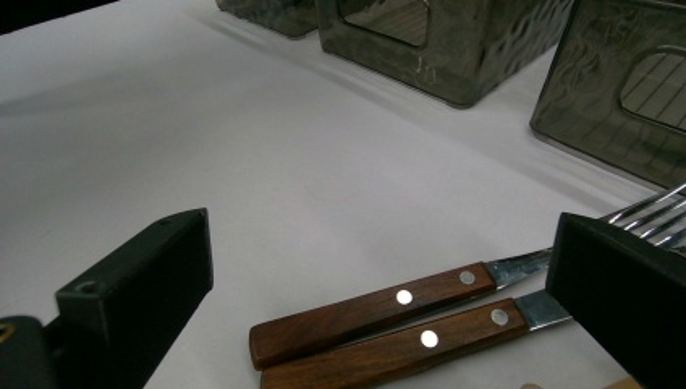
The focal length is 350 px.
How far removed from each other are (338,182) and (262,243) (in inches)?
2.09

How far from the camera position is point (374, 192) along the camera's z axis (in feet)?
0.611

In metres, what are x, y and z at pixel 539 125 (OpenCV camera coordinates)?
(0.112, -0.039, 0.198)

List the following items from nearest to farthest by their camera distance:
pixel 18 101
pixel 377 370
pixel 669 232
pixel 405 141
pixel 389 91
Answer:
pixel 377 370 → pixel 669 232 → pixel 405 141 → pixel 389 91 → pixel 18 101

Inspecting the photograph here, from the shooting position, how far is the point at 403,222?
0.560 feet

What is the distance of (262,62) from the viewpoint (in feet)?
0.986

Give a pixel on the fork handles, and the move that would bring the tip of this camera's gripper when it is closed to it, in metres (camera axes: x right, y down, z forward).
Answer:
[381, 312], offset (0.006, 0.038, 0.020)

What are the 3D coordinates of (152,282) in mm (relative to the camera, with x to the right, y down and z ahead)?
(-35, 16, 64)

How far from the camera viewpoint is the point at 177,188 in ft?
0.671

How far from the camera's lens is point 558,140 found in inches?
7.63

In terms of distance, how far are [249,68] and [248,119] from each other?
7.4cm

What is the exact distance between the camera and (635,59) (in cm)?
14.9

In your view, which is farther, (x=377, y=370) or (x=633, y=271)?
(x=377, y=370)

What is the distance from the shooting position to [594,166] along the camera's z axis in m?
0.183

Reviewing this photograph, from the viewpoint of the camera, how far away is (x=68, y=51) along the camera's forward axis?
366mm

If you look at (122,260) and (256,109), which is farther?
(256,109)

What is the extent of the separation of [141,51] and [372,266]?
1.096 feet

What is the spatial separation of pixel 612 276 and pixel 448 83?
0.173 meters
